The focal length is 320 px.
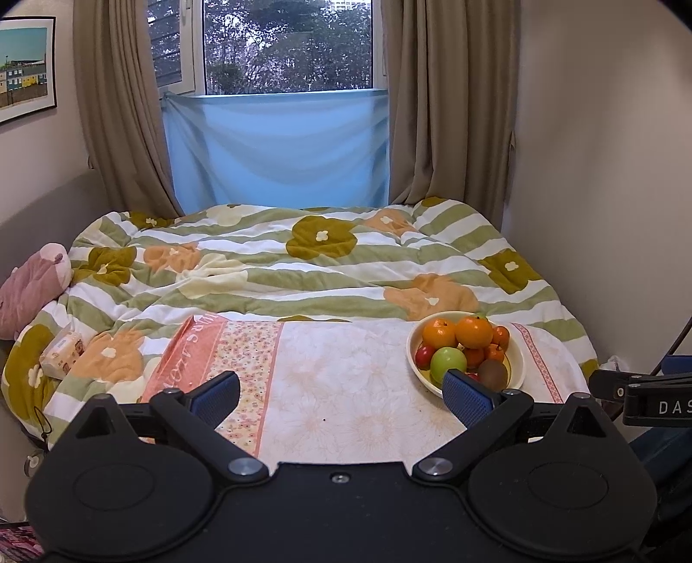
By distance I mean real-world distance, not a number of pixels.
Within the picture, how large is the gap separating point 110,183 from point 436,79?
1.639 metres

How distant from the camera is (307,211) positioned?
4.139 feet

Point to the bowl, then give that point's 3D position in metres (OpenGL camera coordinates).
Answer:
(517, 370), at (0.273, -0.110, -0.443)

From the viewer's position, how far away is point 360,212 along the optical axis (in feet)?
4.669

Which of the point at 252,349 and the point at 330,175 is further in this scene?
the point at 330,175

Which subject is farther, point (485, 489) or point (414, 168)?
point (414, 168)

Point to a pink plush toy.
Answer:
(30, 286)

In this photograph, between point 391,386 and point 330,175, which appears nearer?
point 391,386

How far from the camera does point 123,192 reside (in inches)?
52.51

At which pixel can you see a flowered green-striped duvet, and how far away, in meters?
(303,269), 1.018 meters

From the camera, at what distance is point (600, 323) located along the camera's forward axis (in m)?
0.874

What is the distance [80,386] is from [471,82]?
5.943ft

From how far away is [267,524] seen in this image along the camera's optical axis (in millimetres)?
45

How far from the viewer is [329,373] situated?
0.479m

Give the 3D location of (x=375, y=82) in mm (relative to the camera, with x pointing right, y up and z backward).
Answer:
(163, 1056, -1310)

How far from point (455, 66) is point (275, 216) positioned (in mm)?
1022

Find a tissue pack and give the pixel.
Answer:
[63,351]

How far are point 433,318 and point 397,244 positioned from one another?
1.897 ft

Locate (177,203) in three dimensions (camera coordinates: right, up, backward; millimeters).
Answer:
(-857, 504, -1480)

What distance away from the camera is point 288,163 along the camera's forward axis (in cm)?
150.7

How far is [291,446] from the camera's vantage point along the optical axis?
379 millimetres
